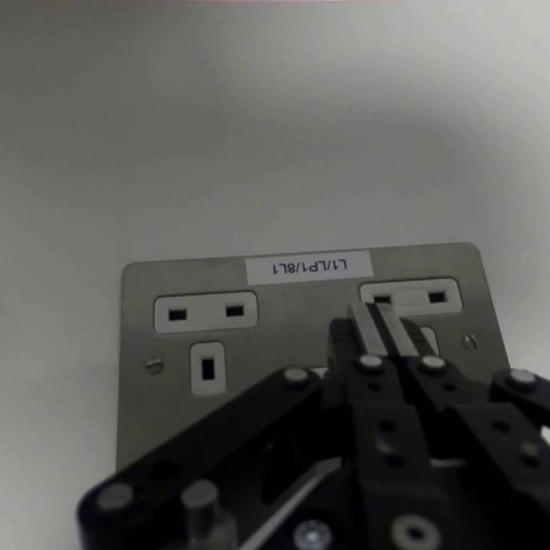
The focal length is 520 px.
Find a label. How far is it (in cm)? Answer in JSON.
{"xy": [322, 266], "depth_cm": 21.3}
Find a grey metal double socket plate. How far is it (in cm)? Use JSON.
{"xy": [285, 342], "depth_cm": 20.0}
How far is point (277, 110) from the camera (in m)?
0.244
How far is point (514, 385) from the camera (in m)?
0.117
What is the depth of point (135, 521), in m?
0.081
